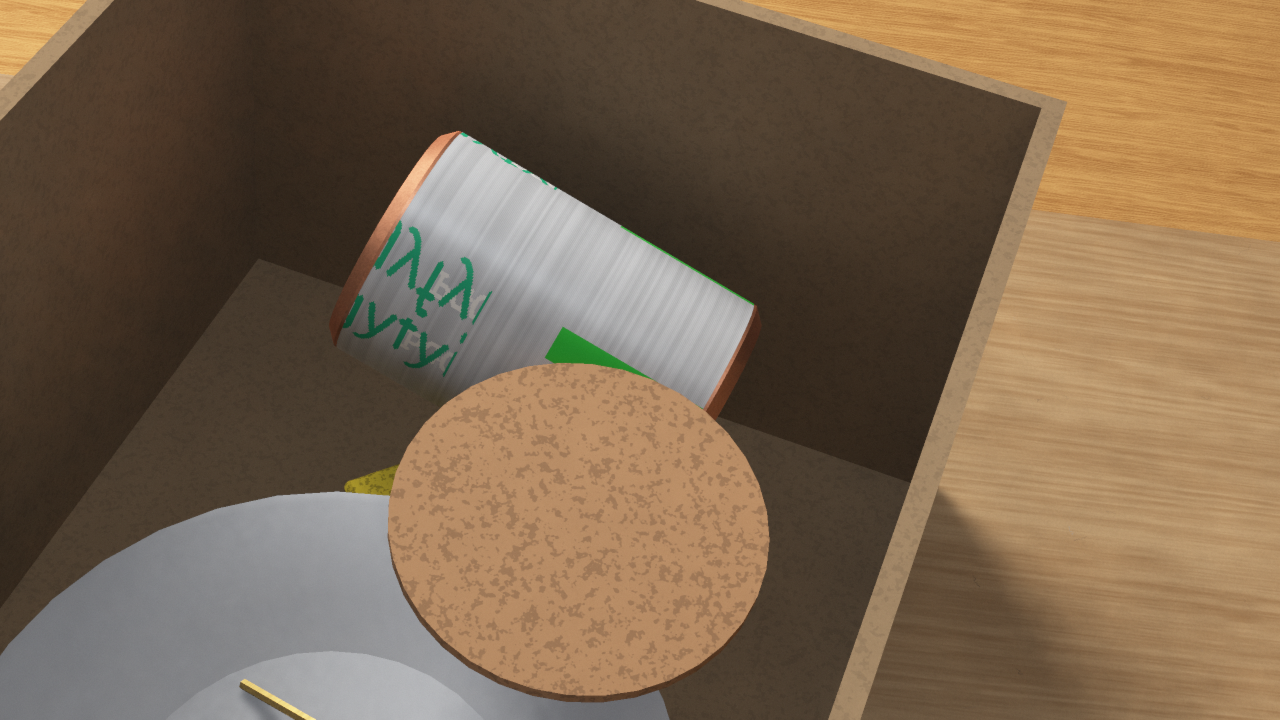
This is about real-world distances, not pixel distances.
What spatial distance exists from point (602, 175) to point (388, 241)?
10.2cm

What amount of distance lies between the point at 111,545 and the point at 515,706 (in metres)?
0.161

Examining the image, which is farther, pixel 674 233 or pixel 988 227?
pixel 674 233

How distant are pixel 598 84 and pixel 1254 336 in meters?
0.295

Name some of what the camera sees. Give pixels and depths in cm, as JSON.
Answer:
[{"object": "can", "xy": [528, 288], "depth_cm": 56.6}]

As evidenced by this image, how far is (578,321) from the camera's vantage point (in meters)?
0.566

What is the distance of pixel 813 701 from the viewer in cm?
62.4

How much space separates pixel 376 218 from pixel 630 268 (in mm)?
146

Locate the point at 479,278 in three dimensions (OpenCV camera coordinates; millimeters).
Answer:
(-45, -23, 564)

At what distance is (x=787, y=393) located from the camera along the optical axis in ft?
2.235

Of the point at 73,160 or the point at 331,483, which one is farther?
the point at 331,483

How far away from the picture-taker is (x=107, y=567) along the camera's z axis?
555 mm

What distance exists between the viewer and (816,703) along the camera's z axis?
2.047 ft

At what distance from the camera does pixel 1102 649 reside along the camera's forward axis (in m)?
0.655

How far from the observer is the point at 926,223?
61.1cm

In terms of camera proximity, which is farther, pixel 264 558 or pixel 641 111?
pixel 641 111

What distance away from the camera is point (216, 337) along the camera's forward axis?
69.9 cm

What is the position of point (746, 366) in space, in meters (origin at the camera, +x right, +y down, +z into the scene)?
(0.036, 0.002, 0.679)
